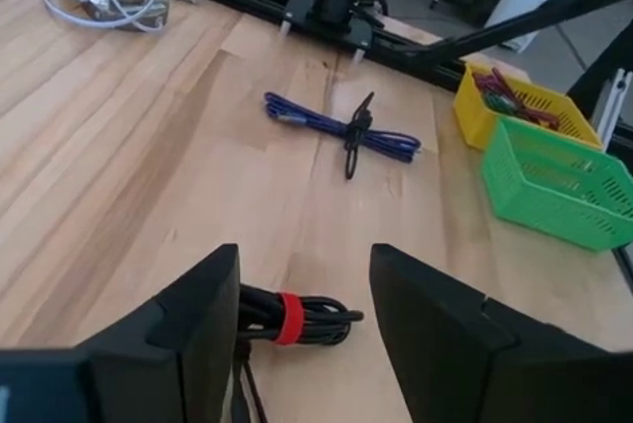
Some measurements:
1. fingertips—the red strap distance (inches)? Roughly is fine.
6
